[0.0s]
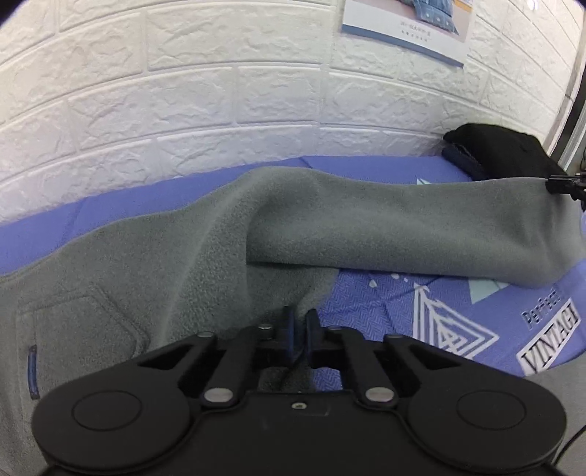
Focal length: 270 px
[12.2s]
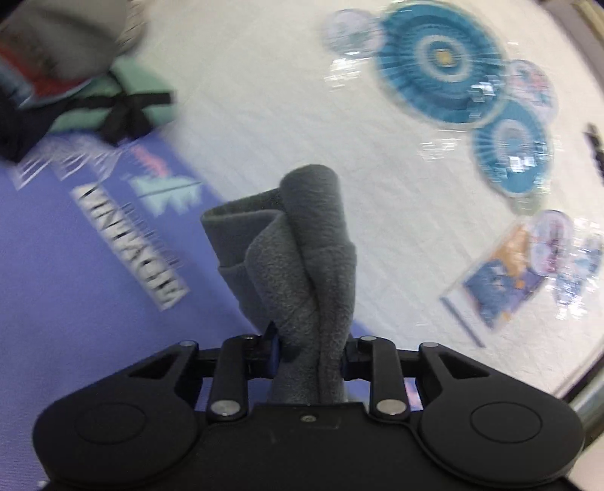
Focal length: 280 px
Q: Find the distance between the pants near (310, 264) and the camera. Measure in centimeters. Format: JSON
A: {"result_cm": 11.6}
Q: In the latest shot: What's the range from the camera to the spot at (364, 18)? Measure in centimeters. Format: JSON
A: {"result_cm": 40.0}
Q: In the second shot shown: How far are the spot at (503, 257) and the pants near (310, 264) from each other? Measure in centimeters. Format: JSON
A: {"result_cm": 57.5}
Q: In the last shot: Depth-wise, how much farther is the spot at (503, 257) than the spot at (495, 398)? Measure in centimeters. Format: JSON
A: {"result_cm": 45.5}
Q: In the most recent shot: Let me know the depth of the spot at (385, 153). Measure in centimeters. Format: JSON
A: {"result_cm": 48.4}
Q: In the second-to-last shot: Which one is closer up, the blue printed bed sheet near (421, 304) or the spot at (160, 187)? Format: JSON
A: {"result": "blue printed bed sheet near (421, 304)"}
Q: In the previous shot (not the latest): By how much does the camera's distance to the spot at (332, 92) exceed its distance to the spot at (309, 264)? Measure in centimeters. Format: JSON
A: {"result_cm": 9.8}
